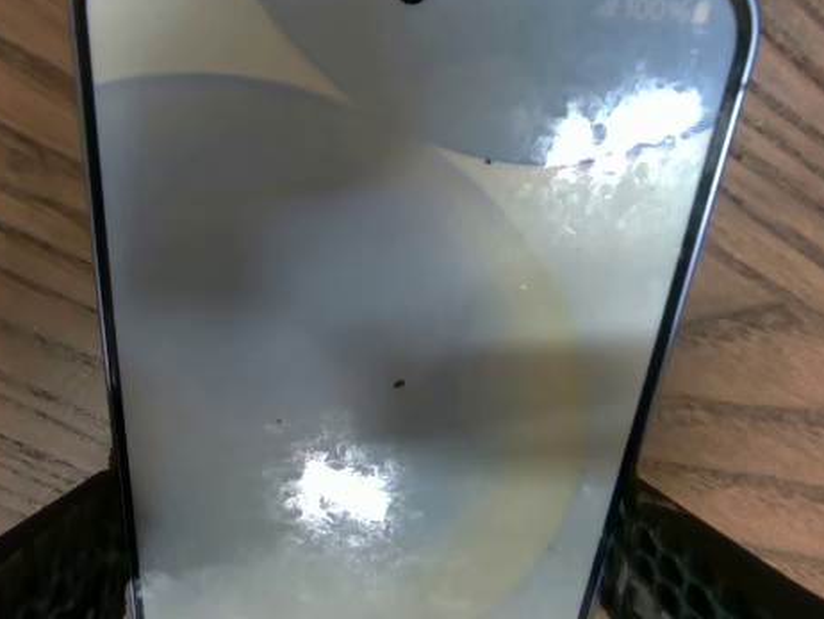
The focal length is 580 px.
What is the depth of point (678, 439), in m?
0.092
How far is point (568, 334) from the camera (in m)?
0.076
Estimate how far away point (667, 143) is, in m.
0.068
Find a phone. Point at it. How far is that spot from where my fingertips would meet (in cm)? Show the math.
Where the fingertips would meet: at (372, 504), depth ≈ 9.5 cm
Phone: at (405, 157), depth ≈ 6.8 cm
Forward = object depth - fingertip depth = 6.8 - 9.5 = -2.7 cm
Right of the fingertips ≈ 0.4 cm
Down from the fingertips ≈ -5.0 cm
Distance = √(forward² + right² + down²) = √((-2.7)² + 0.4² + (-5.0)²) = 5.7 cm
